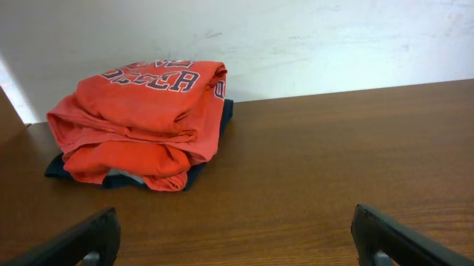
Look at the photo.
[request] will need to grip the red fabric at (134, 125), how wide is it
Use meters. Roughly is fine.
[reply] 0.24 m
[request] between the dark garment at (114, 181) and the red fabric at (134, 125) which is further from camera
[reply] The dark garment
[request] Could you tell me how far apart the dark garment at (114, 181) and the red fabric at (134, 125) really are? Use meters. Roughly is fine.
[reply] 0.11 m
